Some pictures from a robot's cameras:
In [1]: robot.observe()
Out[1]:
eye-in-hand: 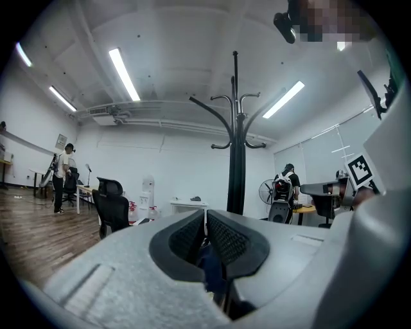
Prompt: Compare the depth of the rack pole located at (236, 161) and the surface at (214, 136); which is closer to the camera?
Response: the rack pole located at (236, 161)

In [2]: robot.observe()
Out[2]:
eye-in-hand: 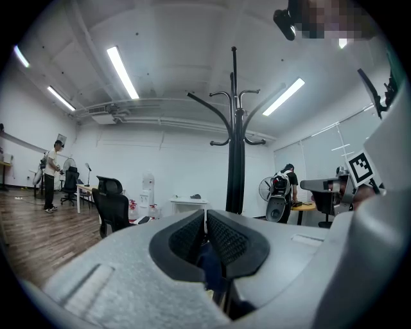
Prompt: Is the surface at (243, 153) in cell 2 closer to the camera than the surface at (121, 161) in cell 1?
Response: yes

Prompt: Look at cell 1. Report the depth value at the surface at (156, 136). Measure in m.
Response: 2.89 metres

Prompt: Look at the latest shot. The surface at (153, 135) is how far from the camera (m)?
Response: 2.84 metres

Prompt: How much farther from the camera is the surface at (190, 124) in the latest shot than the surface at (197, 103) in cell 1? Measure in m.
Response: 2.33 metres

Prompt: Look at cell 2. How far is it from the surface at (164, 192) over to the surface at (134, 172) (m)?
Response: 1.13 metres

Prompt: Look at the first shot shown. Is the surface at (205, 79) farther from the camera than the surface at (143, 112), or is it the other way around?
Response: the surface at (143, 112)

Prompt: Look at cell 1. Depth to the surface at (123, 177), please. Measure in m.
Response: 2.40 metres

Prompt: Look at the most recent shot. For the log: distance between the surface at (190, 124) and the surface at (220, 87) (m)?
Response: 1.44 metres

